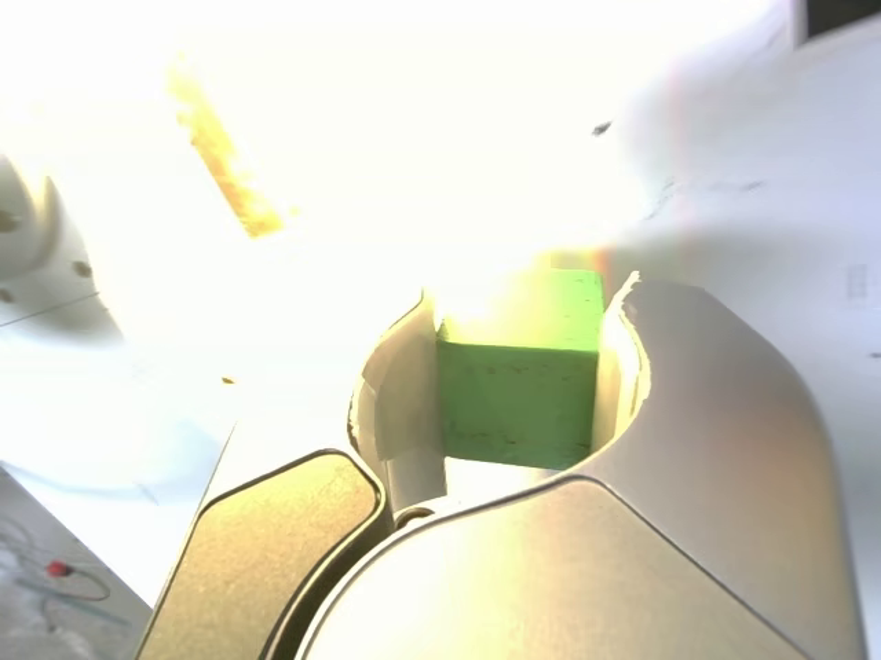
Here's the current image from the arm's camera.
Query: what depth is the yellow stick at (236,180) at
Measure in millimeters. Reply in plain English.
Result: The yellow stick at (236,180) sits about 198 millimetres away.
